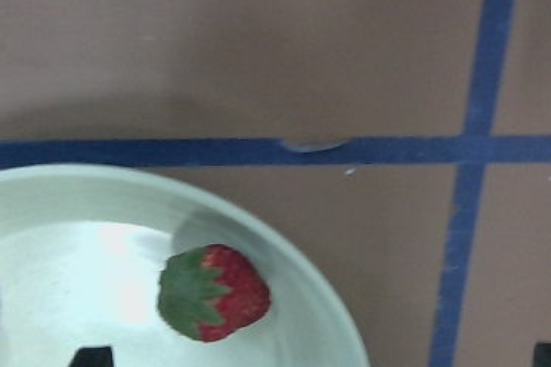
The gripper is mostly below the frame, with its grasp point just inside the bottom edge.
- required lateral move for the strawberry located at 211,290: left
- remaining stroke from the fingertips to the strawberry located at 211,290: 0.054 meters
